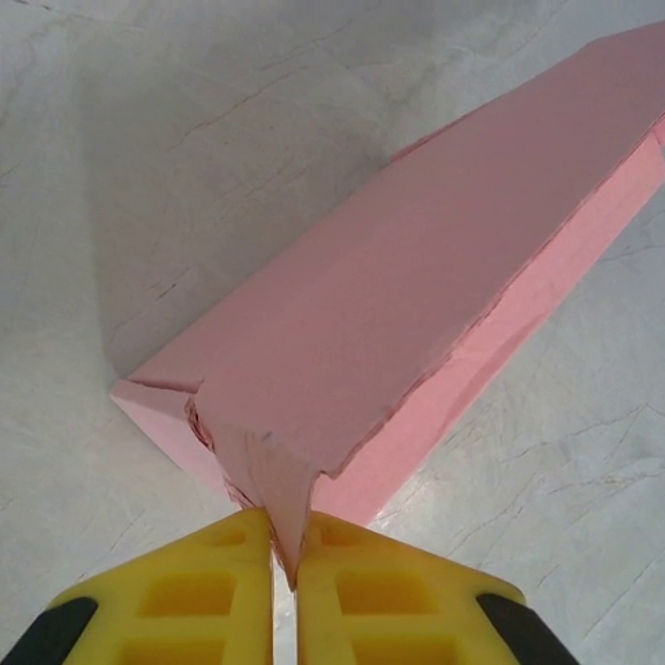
- the paper box at [426, 306] left-right relation to gripper: Right
- the paper box at [426, 306] vertical misalignment, end effector frame: Up: 39 millimetres
- the paper box at [426, 306] depth (from camera): 86 millimetres
